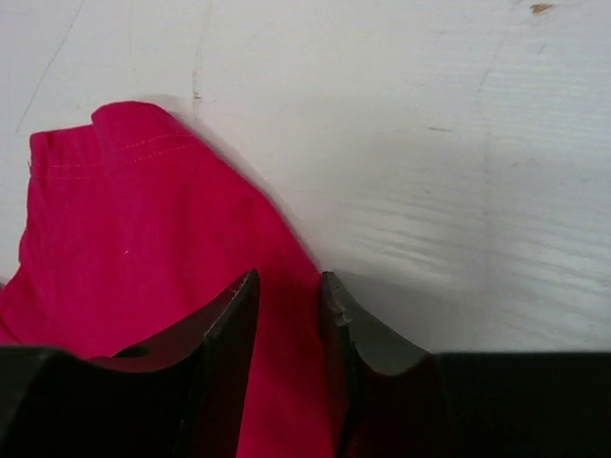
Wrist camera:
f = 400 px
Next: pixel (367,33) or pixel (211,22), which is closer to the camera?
pixel (367,33)
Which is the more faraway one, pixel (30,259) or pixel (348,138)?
pixel (30,259)
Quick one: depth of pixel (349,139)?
14.7 cm
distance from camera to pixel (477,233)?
13.0 cm
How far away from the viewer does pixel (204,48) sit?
17.3 cm
